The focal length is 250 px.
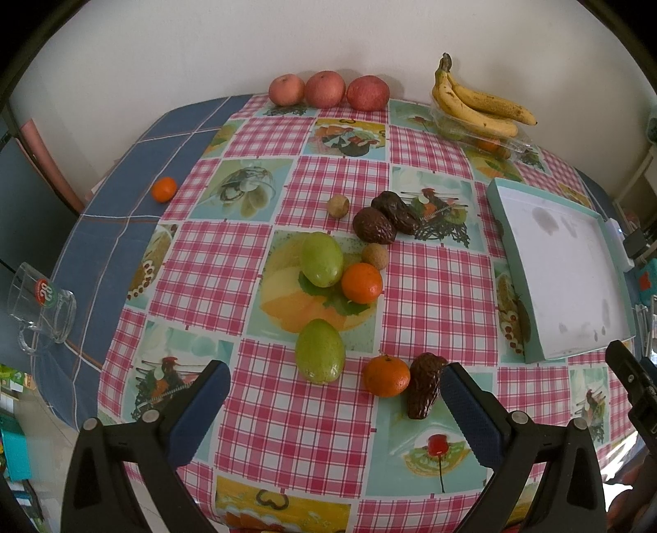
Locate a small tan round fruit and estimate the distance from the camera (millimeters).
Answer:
[375, 256], 226 millimeters

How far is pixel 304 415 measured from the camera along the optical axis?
0.613ft

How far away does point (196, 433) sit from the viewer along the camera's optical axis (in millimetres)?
68

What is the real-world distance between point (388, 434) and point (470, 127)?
42.3 centimetres

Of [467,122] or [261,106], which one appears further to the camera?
[261,106]

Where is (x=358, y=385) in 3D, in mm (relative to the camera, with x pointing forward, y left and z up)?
(199, -22, -81)

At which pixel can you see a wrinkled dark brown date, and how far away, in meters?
(425, 386), 0.176 meters

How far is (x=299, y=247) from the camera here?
255 millimetres

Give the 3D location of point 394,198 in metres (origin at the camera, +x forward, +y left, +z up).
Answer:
(0.243, -0.064, 0.093)

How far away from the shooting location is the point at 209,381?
8.2cm

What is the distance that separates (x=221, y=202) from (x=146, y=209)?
0.455ft

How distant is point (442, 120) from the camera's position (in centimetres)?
30.7

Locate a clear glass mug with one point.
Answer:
(43, 306)

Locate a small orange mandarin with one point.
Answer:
(386, 376)

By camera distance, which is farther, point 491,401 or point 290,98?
point 290,98

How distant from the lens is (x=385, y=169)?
0.30 meters

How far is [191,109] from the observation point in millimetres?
429

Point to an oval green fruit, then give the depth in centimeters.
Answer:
[320, 351], 17.9 centimeters

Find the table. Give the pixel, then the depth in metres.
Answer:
(296, 431), 0.180 metres

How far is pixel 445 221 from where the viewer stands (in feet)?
0.89

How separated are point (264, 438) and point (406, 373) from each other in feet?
0.41

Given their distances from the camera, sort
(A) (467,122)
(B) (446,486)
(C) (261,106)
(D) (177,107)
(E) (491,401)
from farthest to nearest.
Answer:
(D) (177,107), (C) (261,106), (A) (467,122), (B) (446,486), (E) (491,401)

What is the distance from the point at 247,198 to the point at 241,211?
22 millimetres
